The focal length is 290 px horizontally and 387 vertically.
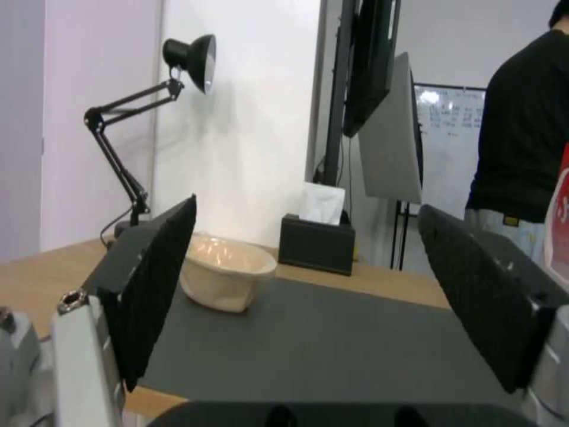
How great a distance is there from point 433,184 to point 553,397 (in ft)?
9.660

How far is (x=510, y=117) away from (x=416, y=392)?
1222 mm

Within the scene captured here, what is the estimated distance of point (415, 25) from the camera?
2738mm

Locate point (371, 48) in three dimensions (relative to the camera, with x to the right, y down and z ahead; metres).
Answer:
(0.275, -0.389, 0.895)

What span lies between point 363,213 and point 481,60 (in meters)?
1.523

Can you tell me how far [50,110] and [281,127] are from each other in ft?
2.732

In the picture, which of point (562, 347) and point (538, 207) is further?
point (538, 207)

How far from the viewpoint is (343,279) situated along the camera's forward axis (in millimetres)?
744

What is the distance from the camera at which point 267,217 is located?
3.161ft

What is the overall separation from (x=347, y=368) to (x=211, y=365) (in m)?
0.177

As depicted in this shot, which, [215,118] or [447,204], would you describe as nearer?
[215,118]

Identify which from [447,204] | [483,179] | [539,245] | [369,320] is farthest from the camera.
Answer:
[447,204]

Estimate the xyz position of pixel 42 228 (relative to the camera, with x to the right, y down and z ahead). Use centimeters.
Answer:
(-88.9, 3.8, 104.9)

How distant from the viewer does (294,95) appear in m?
0.934

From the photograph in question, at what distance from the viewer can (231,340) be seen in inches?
15.99

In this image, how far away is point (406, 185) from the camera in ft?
6.244

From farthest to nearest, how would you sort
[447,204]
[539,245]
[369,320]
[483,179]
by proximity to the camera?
[447,204]
[483,179]
[539,245]
[369,320]

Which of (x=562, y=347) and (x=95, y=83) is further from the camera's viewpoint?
(x=95, y=83)

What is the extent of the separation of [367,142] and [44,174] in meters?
1.862

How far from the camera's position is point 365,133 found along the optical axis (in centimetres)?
210.5

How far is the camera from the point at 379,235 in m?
3.077

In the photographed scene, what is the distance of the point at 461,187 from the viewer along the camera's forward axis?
8.676ft

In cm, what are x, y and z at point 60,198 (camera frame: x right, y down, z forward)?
(-81.0, -4.5, 103.3)
